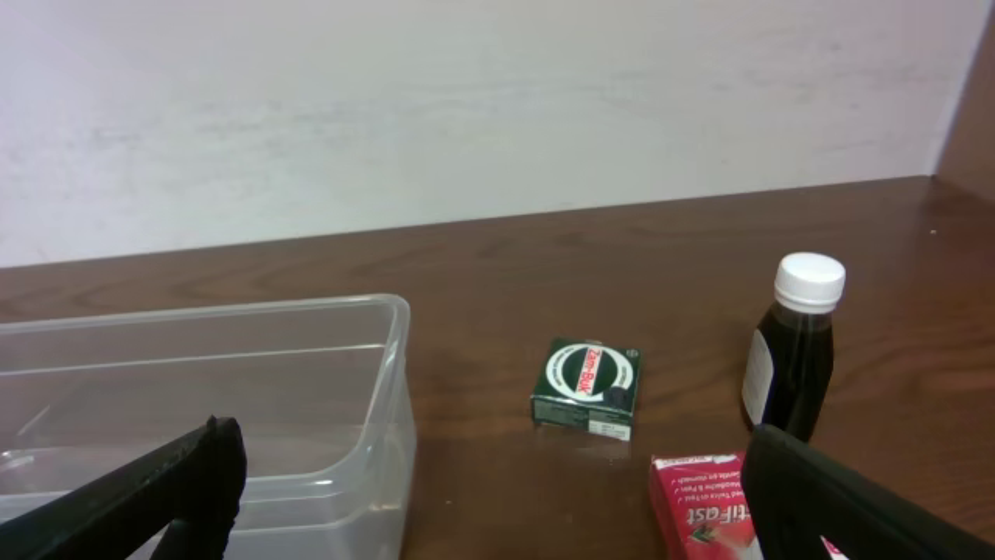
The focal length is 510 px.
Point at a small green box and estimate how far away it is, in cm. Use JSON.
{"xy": [588, 378], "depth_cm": 32.3}
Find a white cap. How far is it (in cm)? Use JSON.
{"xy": [810, 280], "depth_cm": 24.8}
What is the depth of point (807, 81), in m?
0.55
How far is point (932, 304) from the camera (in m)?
0.39
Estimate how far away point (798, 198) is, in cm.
58.2
